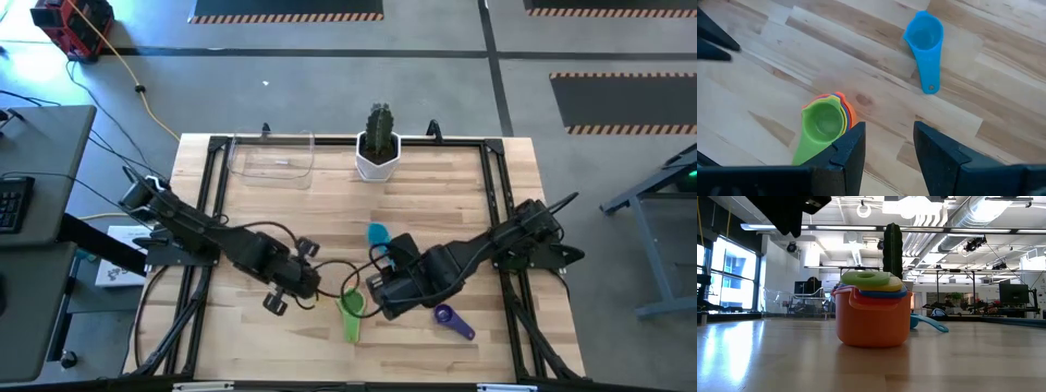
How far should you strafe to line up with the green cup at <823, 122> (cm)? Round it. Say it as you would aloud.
left nine centimetres
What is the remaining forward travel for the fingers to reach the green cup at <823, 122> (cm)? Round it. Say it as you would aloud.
fifteen centimetres
